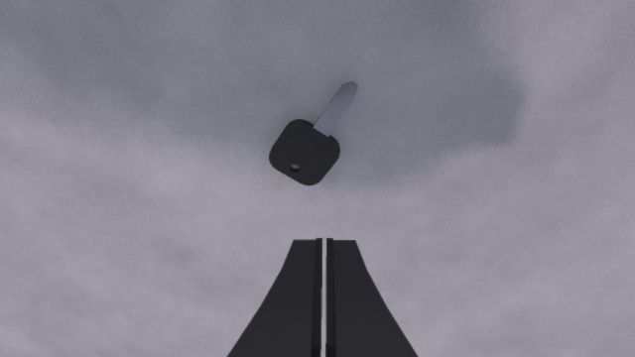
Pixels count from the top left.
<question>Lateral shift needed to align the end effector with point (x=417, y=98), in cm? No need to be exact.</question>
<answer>3 cm right</answer>
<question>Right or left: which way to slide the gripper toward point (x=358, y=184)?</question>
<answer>Right</answer>
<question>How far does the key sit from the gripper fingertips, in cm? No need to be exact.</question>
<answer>About 6 cm</answer>
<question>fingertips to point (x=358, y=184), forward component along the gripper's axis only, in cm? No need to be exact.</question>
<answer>About 7 cm</answer>
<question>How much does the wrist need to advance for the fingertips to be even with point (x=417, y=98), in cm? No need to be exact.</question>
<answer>About 7 cm</answer>
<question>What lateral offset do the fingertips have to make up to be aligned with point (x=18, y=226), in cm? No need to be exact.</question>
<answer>15 cm left</answer>
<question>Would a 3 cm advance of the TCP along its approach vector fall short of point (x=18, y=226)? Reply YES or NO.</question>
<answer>YES</answer>
